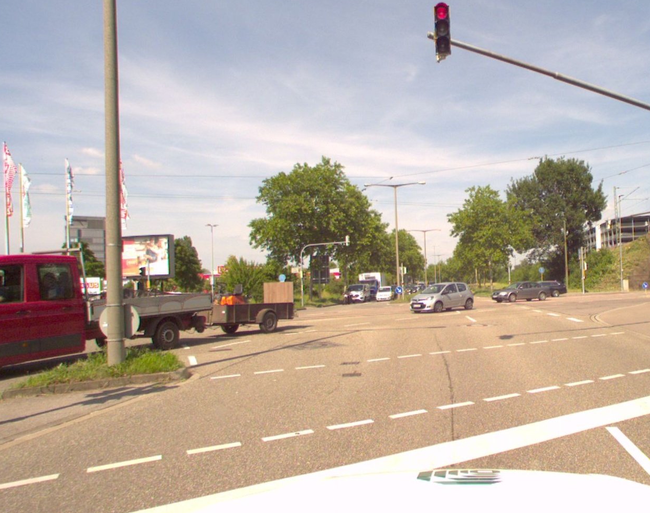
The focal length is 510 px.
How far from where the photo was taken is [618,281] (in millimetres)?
50359

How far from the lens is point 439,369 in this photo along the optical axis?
8340 millimetres

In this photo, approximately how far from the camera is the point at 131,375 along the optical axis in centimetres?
889

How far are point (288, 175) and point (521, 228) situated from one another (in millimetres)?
26193

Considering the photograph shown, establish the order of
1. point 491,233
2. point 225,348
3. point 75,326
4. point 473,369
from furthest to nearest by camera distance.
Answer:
point 491,233
point 225,348
point 75,326
point 473,369

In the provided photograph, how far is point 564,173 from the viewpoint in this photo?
5810 cm

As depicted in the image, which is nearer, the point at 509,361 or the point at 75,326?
the point at 509,361

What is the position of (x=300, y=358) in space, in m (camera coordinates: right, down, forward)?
(-0.39, 2.03, 10.59)

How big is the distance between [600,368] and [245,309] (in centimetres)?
1132

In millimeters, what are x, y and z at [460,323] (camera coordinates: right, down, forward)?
(4685, 2282, 16925)

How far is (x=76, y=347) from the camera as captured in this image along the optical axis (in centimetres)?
1183

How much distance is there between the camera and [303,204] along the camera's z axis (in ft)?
154

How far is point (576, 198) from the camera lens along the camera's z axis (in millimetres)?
57459

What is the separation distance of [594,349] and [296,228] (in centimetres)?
3997

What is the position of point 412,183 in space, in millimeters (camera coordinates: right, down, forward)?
(7781, -6341, 44263)

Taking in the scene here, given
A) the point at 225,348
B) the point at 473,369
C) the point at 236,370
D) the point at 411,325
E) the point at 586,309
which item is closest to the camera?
the point at 473,369

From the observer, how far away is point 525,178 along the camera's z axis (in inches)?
2420

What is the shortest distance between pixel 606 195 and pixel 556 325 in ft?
184

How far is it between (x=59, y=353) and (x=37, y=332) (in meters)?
0.61

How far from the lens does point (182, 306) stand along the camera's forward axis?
1419 centimetres

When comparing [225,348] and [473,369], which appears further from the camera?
[225,348]

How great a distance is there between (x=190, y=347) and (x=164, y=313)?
118 centimetres

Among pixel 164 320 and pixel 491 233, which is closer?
pixel 164 320
